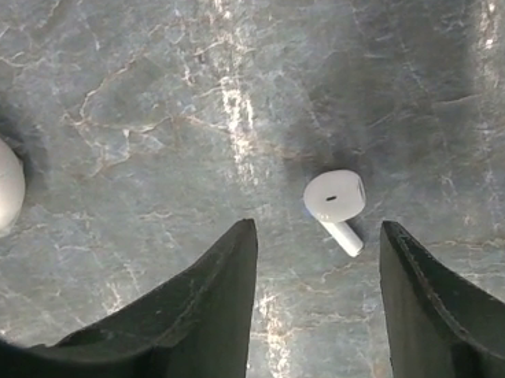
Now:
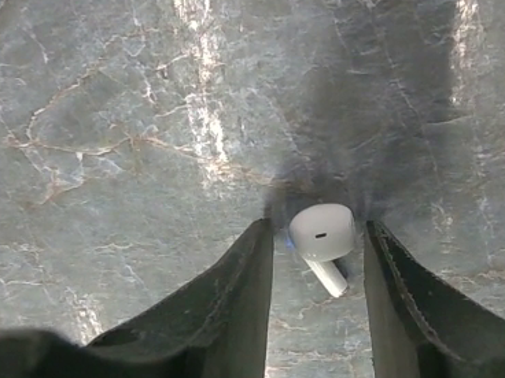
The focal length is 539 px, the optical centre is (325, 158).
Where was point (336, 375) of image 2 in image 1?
[356, 336]
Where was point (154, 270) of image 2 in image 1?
[191, 237]
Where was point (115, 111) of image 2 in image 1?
[158, 92]
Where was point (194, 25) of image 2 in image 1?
[228, 15]
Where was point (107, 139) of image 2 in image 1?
[151, 117]
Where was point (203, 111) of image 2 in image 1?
[236, 92]
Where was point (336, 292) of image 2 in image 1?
[353, 251]
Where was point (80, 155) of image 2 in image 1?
[126, 132]
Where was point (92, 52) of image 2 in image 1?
[138, 40]
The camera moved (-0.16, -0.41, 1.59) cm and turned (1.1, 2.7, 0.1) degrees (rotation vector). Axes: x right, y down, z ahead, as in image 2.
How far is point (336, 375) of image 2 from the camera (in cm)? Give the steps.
Match in image 1: (356, 336)
Lens distortion: small
Without the rotation = (356, 336) rotated by (-1.1, -2.7, -0.1) degrees = (331, 347)
Shift in y = 347 - 375 = -28 px
Pixels from centre = 347 - 158 = 189 px
Depth = (focal length · move down - pixels from centre · move ahead) / shift = (539 · (-0.41) - 189 · 1.59) / (-28) = (-220.99 - 300.51) / (-28) = -521.5 / (-28) = 18.6 cm
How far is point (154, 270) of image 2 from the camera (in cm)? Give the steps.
Match in image 1: (191, 237)
Lens distortion: small
Without the rotation = (191, 237) rotated by (-1.1, -2.7, -0.1) degrees = (163, 249)
Shift in y = 249 - 270 = -21 px
Pixels from centre = 249 - 158 = 91 px
Depth = (focal length · move down - pixels from centre · move ahead) / shift = (539 · (-0.41) - 91 · 1.59) / (-21) = (-220.99 - 144.69) / (-21) = -365.68 / (-21) = 17.4 cm
